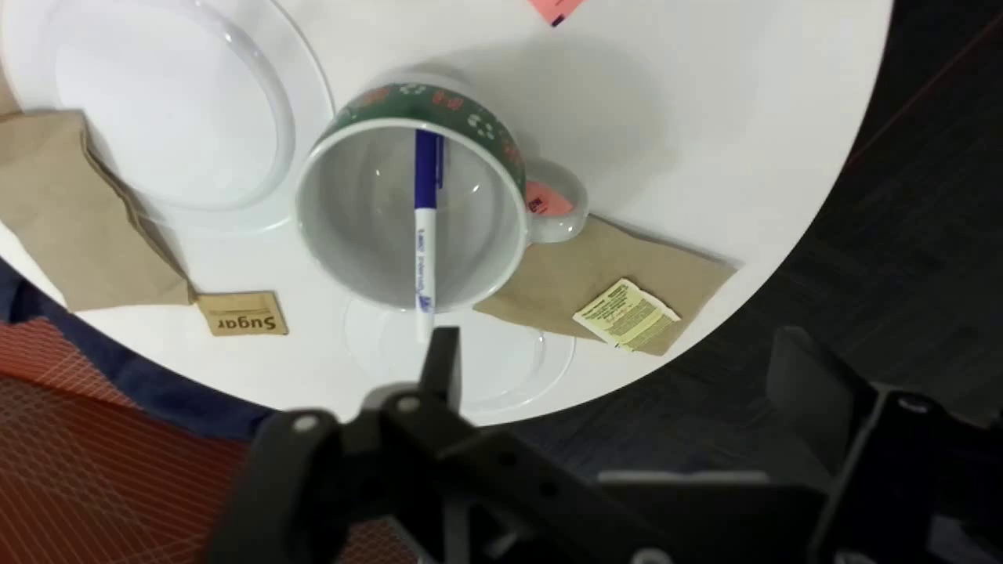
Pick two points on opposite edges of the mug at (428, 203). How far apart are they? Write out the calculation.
Real size ≈ 12.5 cm
Edges: (351, 292), (502, 121)
Size in the image = √((502 - 351)² + (292 - 121)²) = 228 px
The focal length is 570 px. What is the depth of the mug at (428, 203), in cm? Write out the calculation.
Depth = focal length × real size / size in the image = 570 × 12.5 / 228 = 31.2 cm
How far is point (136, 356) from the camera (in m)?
0.805
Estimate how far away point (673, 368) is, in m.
1.587
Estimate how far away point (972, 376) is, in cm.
158.6
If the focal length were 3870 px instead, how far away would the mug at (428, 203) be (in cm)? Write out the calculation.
Depth = focal length × real size / size in the image = 3870 × 12.5 / 228 = 212.2 cm
